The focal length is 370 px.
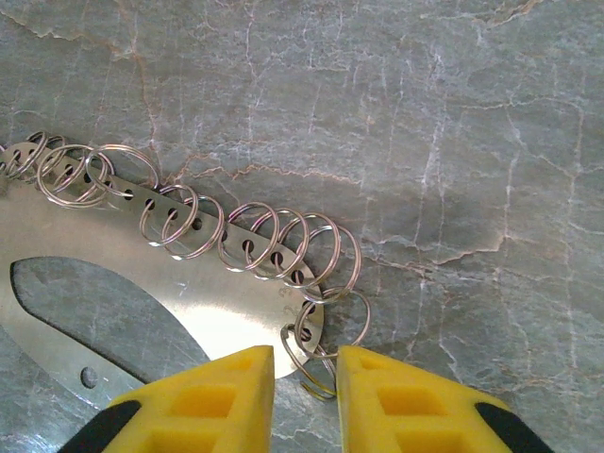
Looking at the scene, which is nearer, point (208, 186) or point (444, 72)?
point (444, 72)

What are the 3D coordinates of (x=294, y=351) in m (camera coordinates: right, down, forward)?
(-0.003, 0.039, 0.112)

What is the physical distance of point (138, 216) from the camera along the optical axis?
130 mm

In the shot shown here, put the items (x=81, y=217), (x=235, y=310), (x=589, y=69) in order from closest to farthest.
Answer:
(x=589, y=69) → (x=235, y=310) → (x=81, y=217)

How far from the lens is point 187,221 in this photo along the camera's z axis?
117 mm

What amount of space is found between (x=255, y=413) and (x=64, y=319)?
0.114 meters

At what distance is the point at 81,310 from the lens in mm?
139

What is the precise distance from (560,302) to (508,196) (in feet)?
0.097

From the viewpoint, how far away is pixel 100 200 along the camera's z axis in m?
0.132

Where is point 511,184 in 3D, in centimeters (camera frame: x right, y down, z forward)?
(5.4, -1.0, 9.7)

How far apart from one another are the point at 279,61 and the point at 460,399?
104 mm

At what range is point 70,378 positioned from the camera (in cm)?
13.9

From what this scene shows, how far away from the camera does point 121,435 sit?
55 millimetres

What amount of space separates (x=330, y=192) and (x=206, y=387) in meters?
0.064

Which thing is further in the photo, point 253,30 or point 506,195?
point 253,30

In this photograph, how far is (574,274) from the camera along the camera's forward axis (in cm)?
9.2

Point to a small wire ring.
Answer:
(310, 355)

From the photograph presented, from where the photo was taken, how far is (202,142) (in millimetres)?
125
